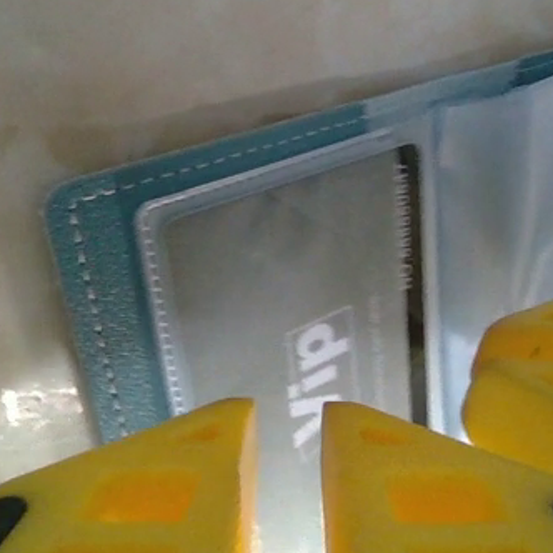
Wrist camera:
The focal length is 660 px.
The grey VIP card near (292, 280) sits 2.9 centimeters from the gripper's fingertips.
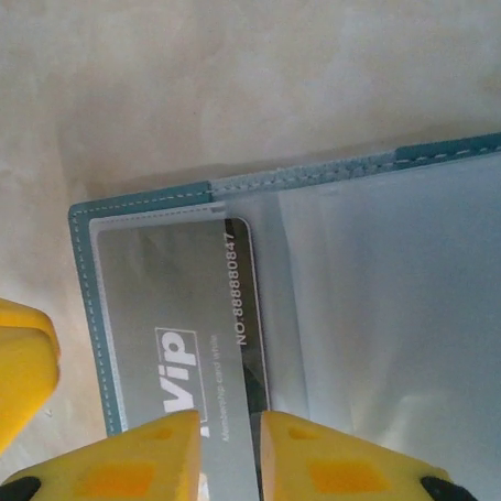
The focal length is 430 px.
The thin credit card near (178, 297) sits 3.9 centimeters from the gripper's fingertips.
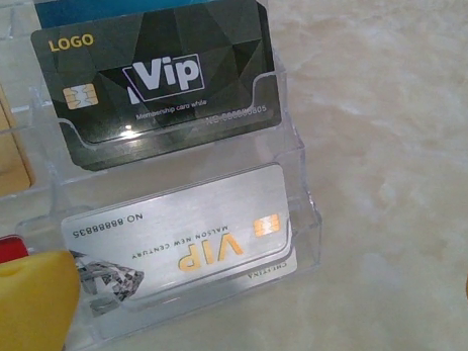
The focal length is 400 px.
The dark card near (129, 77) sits 9.9 centimeters from the gripper's fingertips.
